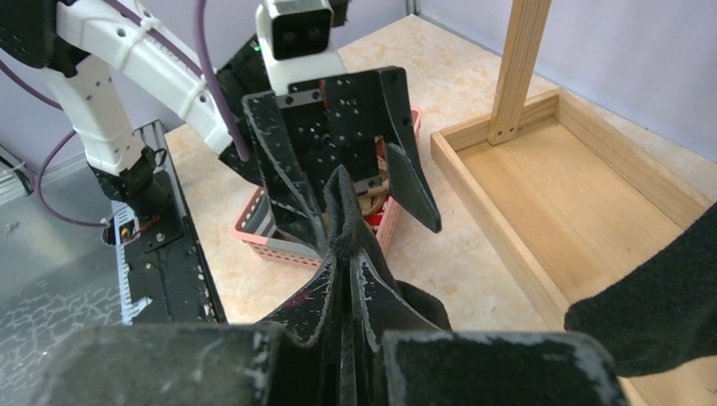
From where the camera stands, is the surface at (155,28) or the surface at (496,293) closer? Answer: the surface at (155,28)
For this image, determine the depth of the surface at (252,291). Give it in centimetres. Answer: 53.3 cm
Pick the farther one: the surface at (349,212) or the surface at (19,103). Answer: the surface at (19,103)
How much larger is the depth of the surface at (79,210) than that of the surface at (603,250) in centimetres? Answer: 25.1 cm
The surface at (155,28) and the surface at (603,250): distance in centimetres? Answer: 56.8 cm
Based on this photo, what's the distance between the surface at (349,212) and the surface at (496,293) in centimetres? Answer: 37.5 cm
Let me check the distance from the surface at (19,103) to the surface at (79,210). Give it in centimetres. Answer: 24.6 cm
